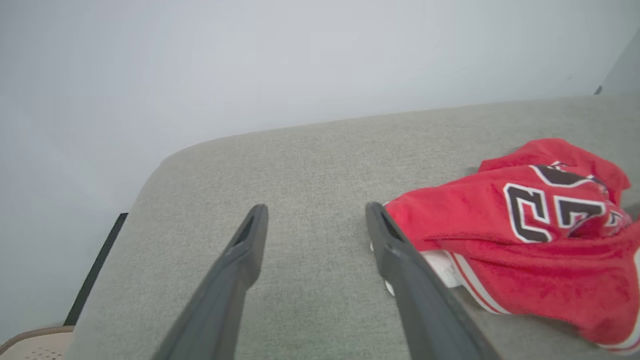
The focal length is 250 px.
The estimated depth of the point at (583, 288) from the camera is 14.6 cm.
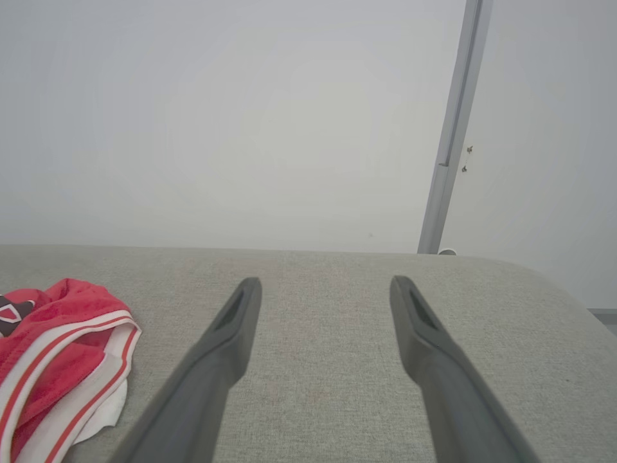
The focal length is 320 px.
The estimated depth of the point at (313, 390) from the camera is 24.5 cm.
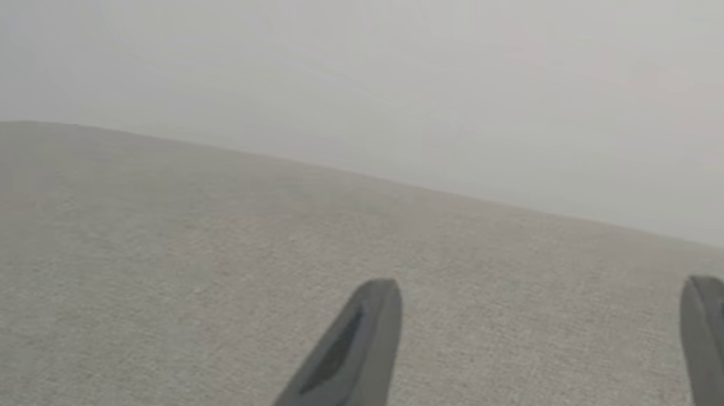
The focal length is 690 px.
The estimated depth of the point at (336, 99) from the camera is 69.3 cm.
